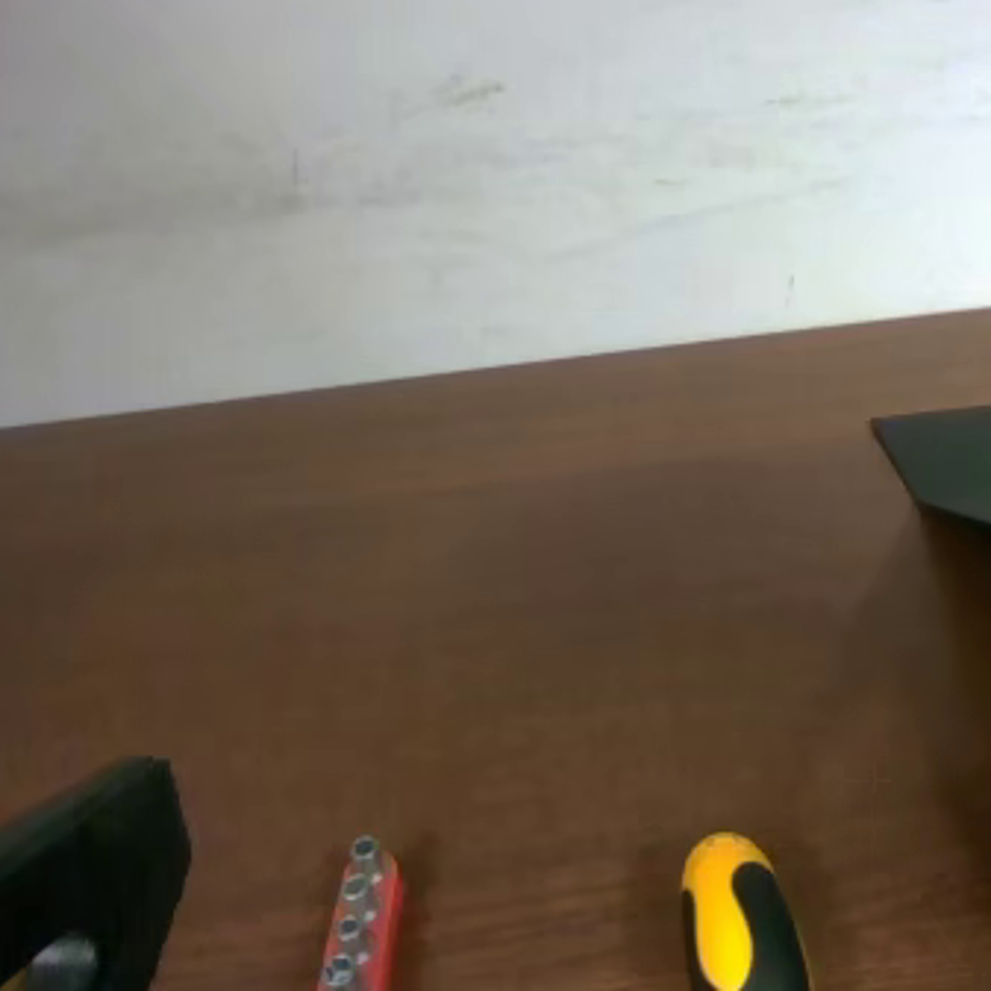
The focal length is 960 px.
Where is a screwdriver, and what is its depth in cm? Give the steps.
Position in the image: (739, 918)
Edge pixels: (685, 922), (787, 908)
Apparent size = √((787 − 685)² + (922 − 908)²) = 103 px
True size ≈ 2.6 cm
Distance = focal length × true size / apparent size = 960 × 2.6 / 103 = 24.2 cm
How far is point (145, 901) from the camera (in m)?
0.088
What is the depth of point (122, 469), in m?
0.561
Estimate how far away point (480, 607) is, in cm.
41.4
